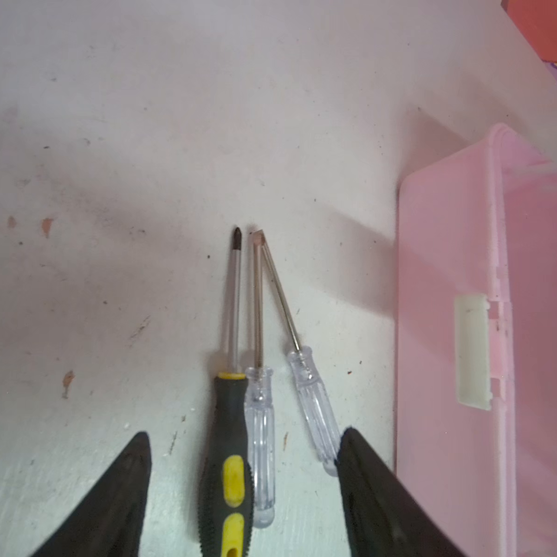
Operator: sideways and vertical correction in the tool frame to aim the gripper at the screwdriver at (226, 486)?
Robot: 0.6 centimetres to the left and 5.7 centimetres down.
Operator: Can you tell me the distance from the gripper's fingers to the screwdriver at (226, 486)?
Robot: Approximately 6.3 centimetres.
